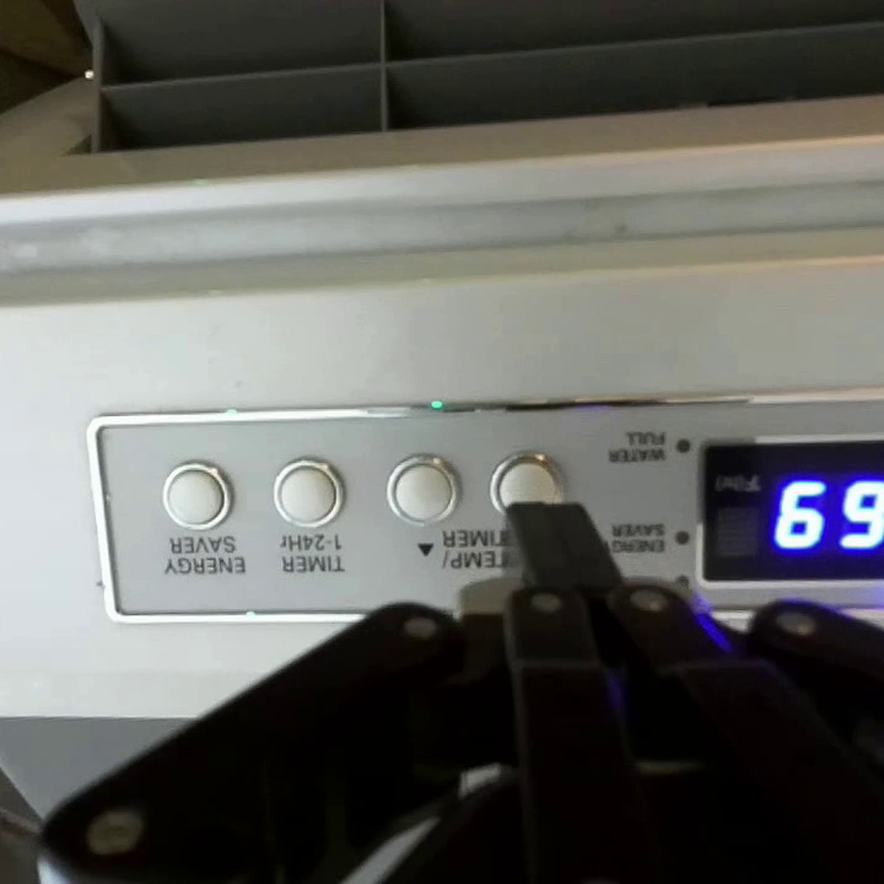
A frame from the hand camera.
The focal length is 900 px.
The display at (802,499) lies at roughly 19.0 centimeters from the camera.
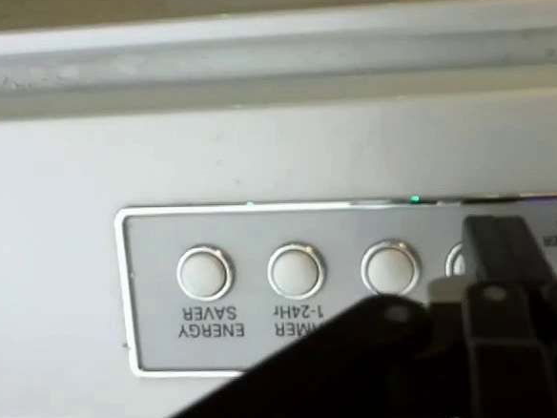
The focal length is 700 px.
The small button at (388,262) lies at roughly 18.6 centimeters from the camera.
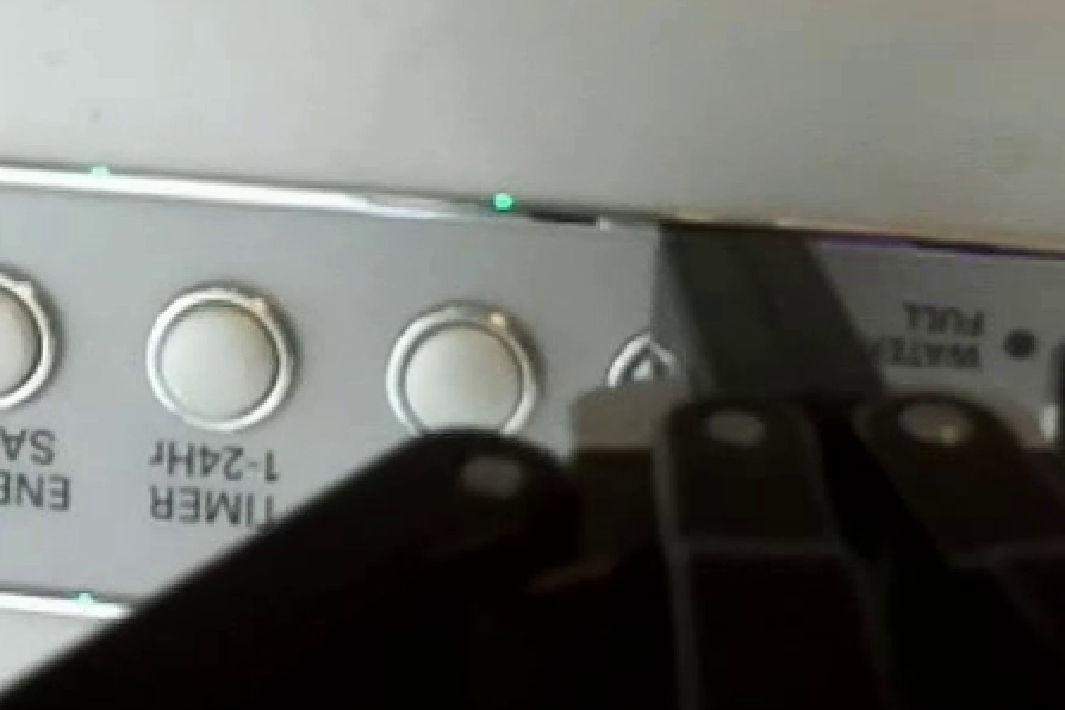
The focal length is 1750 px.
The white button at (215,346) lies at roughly 18.3 centimeters from the camera.
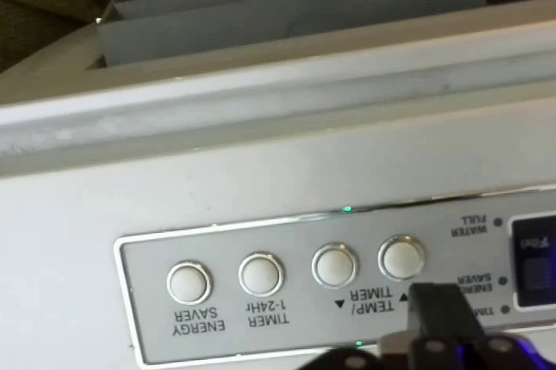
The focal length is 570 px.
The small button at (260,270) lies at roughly 19.7 centimeters from the camera.
